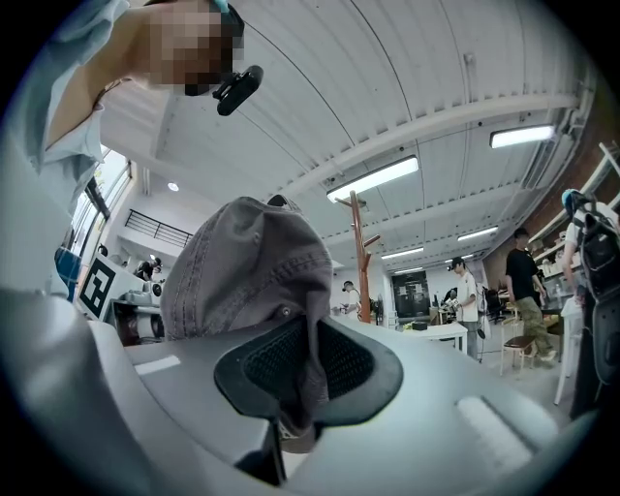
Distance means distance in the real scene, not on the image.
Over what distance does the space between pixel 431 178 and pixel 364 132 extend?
141.0 cm

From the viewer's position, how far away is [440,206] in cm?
236.7

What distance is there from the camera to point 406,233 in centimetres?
358.2

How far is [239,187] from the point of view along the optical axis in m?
2.317

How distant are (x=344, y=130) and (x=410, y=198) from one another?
1781mm

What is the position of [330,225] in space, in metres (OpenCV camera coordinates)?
(0.464, -0.474, 3.400)

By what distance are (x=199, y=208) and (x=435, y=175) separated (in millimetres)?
4731

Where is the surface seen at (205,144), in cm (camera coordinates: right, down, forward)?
(-143.6, -137.4, 150.7)

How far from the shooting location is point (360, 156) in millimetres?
1496

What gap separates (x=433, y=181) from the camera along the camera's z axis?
1873mm

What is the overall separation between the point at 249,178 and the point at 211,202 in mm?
1270

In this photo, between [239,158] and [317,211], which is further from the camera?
[317,211]

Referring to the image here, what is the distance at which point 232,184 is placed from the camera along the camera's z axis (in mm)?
2239

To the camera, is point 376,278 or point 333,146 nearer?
point 333,146

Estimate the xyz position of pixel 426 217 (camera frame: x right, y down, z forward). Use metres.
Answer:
(2.410, -0.581, 2.562)

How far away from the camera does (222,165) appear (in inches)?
73.22

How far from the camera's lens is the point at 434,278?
494.9 centimetres

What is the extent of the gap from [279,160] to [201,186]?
1688 millimetres

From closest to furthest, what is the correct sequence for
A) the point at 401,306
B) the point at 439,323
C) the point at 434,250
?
the point at 439,323 < the point at 434,250 < the point at 401,306

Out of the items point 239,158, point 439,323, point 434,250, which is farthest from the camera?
point 434,250

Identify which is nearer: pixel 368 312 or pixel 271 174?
pixel 368 312

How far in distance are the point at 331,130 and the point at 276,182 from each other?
116.4 centimetres

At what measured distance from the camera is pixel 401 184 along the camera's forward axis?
2.064 meters
